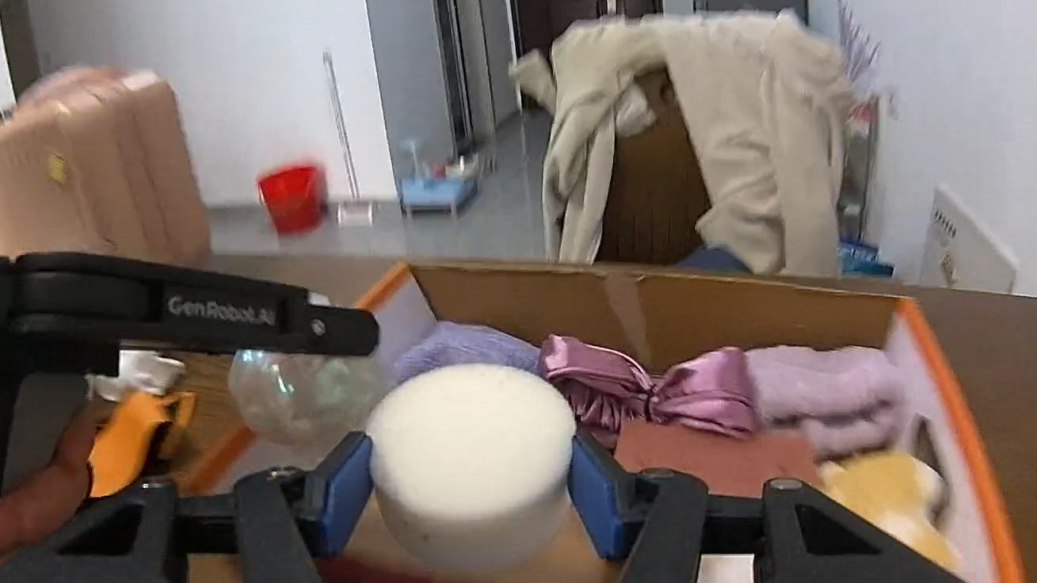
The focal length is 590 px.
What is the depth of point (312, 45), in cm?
253.1
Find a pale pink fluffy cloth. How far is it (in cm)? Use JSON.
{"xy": [845, 398], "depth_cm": 26.3}
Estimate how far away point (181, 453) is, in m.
0.347
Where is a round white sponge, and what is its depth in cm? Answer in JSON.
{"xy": [470, 445], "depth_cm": 12.6}
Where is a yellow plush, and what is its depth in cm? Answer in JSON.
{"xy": [894, 491], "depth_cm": 18.9}
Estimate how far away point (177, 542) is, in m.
0.076
